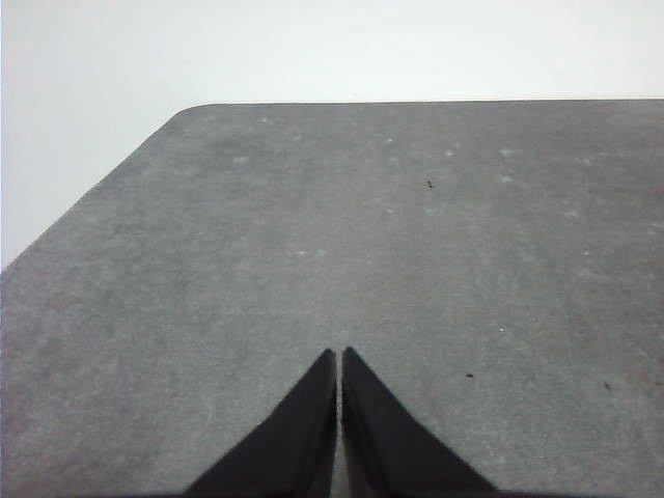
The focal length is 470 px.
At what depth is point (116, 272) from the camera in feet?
1.17

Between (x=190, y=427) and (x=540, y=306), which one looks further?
(x=540, y=306)

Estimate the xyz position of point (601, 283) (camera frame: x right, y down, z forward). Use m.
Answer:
(0.182, 0.024, 0.331)

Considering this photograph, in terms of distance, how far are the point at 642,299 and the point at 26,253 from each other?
45.9cm

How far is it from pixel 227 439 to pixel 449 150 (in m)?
0.41

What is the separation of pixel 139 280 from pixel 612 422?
1.020ft

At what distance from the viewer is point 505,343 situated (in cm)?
28.6

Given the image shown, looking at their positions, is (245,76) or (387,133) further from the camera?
(245,76)

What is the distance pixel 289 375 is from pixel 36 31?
66.1 cm

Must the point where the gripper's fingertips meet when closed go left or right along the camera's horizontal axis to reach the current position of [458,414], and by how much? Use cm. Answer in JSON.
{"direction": "right", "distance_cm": 6.0}

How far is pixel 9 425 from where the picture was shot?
0.24 metres

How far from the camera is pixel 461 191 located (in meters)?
0.45

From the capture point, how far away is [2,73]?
2.235 ft

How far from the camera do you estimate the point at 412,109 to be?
667 millimetres

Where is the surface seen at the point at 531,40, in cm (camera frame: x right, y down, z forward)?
(26.0, -28.3, 64.1)

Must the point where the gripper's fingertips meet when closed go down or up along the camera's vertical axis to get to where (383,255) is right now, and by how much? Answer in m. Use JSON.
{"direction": "up", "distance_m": 0.025}

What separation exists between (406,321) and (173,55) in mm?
555

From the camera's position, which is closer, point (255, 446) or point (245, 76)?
point (255, 446)

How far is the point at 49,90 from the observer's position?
2.279ft

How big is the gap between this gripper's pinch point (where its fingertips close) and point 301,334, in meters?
0.18

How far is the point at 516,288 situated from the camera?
1.078 feet

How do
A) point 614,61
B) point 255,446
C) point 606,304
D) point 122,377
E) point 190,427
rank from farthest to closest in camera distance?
1. point 614,61
2. point 606,304
3. point 122,377
4. point 190,427
5. point 255,446

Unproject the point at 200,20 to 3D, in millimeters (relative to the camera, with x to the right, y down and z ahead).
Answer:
(-188, -310, 640)

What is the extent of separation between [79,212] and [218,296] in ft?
0.65

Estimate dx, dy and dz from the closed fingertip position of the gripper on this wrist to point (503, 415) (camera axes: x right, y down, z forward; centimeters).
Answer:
(8.3, 5.6, 12.1)

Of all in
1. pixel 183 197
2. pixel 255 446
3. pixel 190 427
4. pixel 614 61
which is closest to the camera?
pixel 255 446

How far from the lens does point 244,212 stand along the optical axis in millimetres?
430
